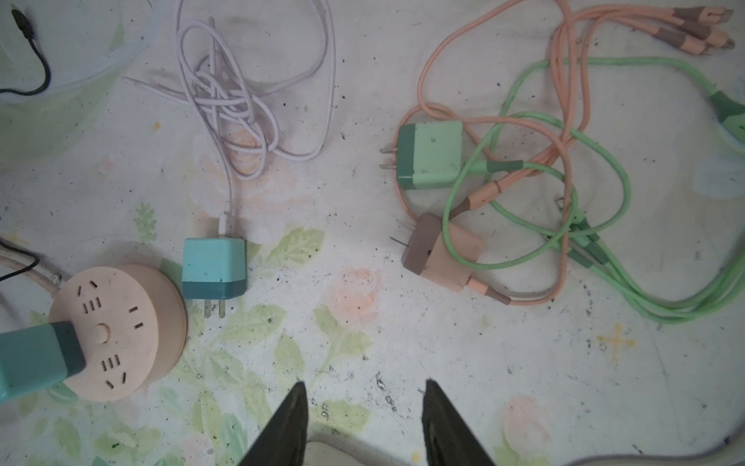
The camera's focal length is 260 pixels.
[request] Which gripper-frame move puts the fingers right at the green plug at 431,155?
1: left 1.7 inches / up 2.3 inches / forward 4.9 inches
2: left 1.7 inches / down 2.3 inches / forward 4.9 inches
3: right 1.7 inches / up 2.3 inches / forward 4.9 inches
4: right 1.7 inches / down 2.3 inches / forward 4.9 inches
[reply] 3
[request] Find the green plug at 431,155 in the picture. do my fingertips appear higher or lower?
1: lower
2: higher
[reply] 1
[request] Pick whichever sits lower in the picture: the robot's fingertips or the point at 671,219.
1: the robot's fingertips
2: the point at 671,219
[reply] 1
